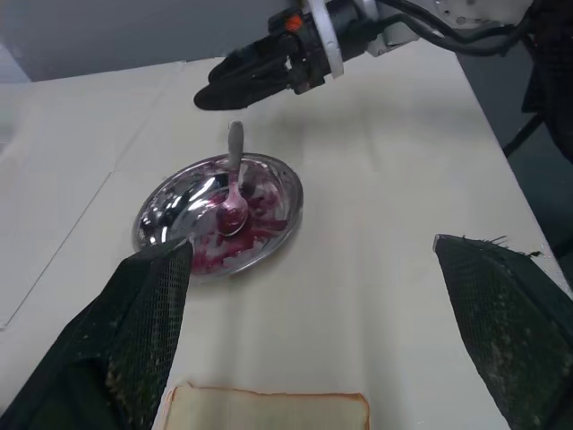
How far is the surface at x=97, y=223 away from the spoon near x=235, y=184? 5.6 in
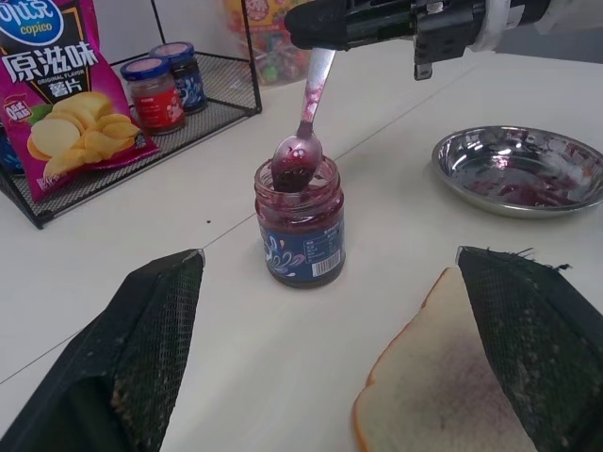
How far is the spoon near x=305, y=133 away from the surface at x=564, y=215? 8.5 in
